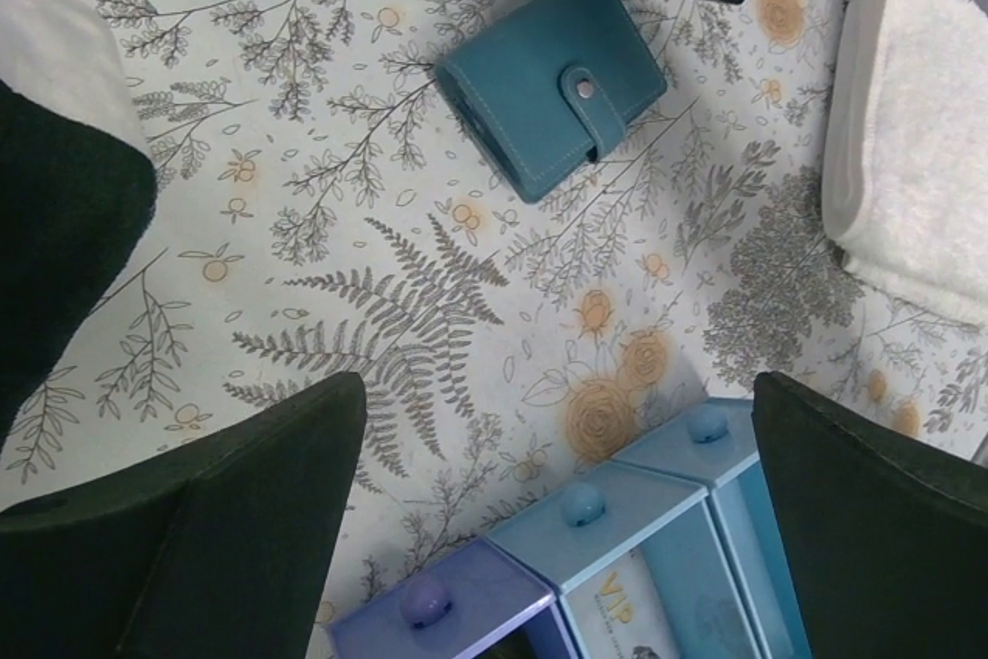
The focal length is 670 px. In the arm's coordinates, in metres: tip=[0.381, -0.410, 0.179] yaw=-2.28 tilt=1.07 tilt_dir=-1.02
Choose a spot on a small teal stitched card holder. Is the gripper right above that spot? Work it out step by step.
Small teal stitched card holder: at (551, 81)
Where the gripper would land: (384, 372)
Offset right in the image ≈ 0.066 m
Offset up in the image ≈ 0.136 m
Image right, in the arm's axes = (cos(yaw), sin(yaw)) = (cos(-2.28), sin(-2.28)) = (-0.651, -0.759)
Image up, in the arm's axes = (-sin(yaw), cos(yaw)) = (0.759, -0.651)
Move = offset right × image right + offset up × image up = 0.066 × (-0.651, -0.759) + 0.136 × (0.759, -0.651) = (0.060, -0.139) m
Goal = tip + move = (0.381, -0.410) + (0.060, -0.139) = (0.441, -0.549) m
Length of the move = √(0.060² + (-0.139)²) = 0.151 m
Lined up (within 0.02 m)? 0.151 ≥ 0.02, so no
